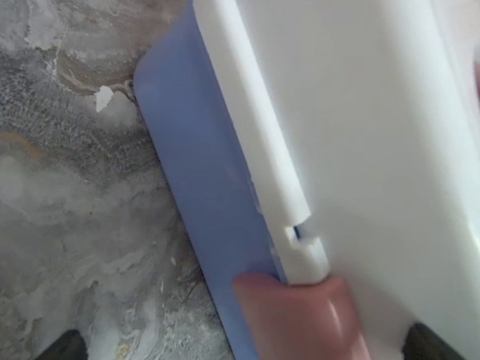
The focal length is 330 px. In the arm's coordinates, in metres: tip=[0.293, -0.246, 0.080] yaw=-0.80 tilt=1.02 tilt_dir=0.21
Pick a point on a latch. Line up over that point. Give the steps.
Latch: at (308, 338)
Spot straight below the gripper: (134, 324)
Gap right in the picture ~ 0.025 m
Gap up in the picture ~ 0.000 m
Picture right, in the arm's axes = (cos(yaw), sin(yaw)) = (cos(-0.80), sin(-0.80)) = (0.697, -0.717)
Picture up, in the arm's axes = (-sin(yaw), cos(yaw)) = (0.717, 0.697)
Move = gap right * picture right + gap up * picture up = 0.025 * (0.697, -0.717) + 0.000 * (0.717, 0.697) = (0.017, -0.018) m
Goal = tip + move = (0.293, -0.246) + (0.017, -0.018) = (0.310, -0.264) m
Length of the move = sqrt(0.017**2 + (-0.018)**2) = 0.025 m
Lined up before the move (within 0.02 m)? 0.025 >= 0.02, so no
